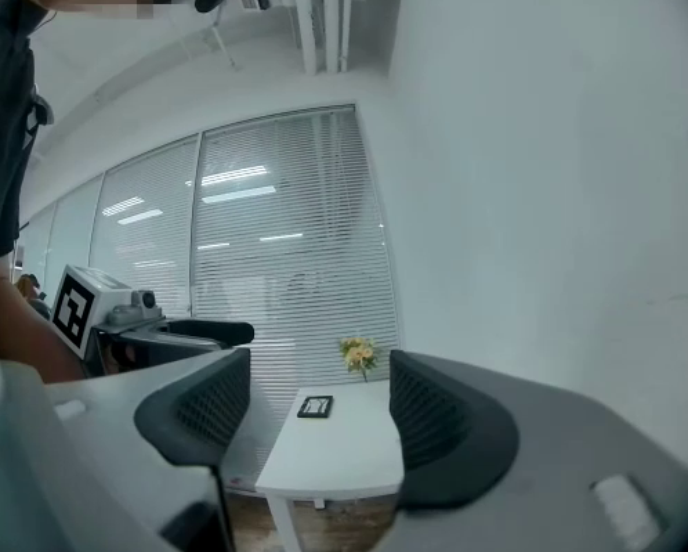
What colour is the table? White.
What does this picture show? It shows a wide-angle view past two gripper fingers towards a small table by a glass wall with blinds.
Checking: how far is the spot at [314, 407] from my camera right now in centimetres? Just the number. 78
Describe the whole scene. A gripper with dark, textured fingertips is open in front of a table in a pale room. A small dark-framed item lies on the table with flowers near its far edge, and behind it are glass panels with blinds. At the left, part of a person is visible beside another device carrying a cube with a black and white marker.
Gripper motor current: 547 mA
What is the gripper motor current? The gripper motor current is 547 mA.
